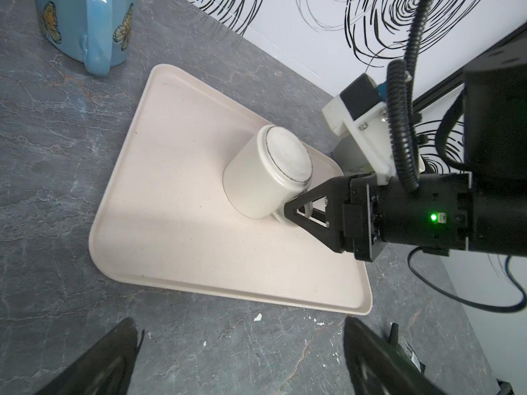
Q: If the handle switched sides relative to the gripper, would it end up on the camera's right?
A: yes
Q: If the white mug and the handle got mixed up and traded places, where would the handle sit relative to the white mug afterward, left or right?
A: right
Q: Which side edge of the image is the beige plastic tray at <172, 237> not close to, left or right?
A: right
